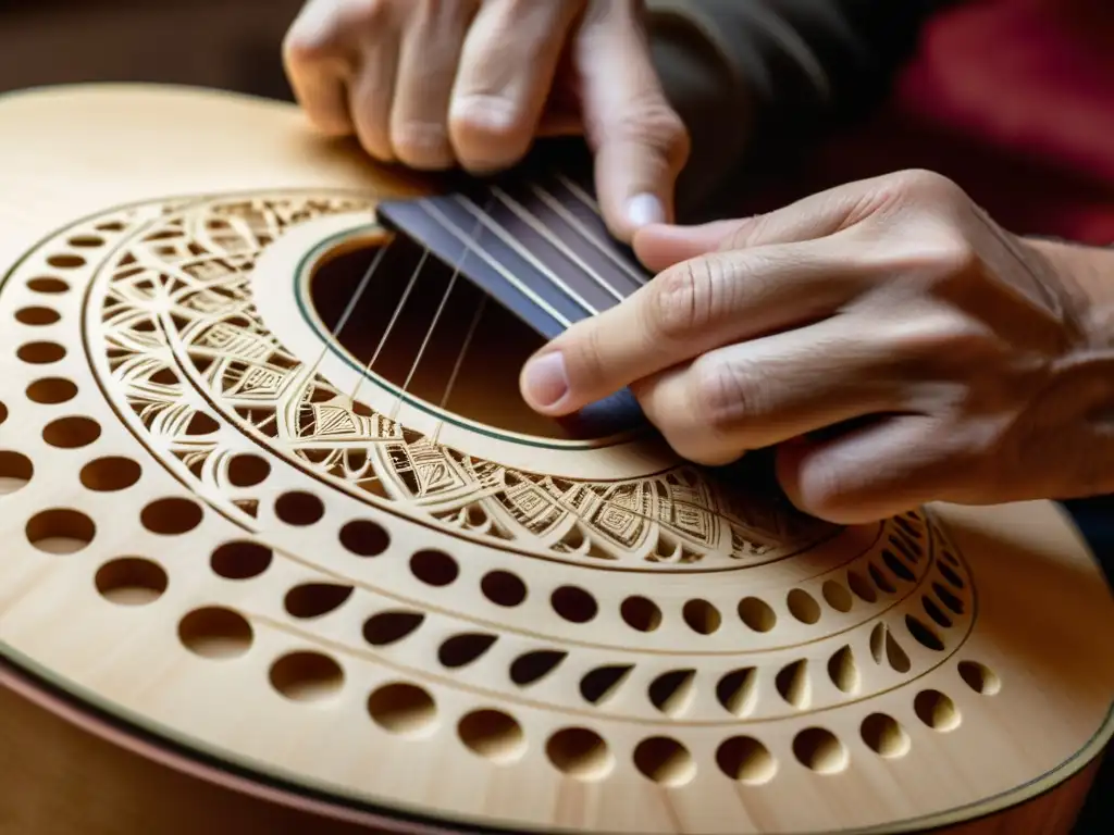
### How far from the camera would you say the guitar fretboard at <524, 246> is in centimetres?
32 centimeters

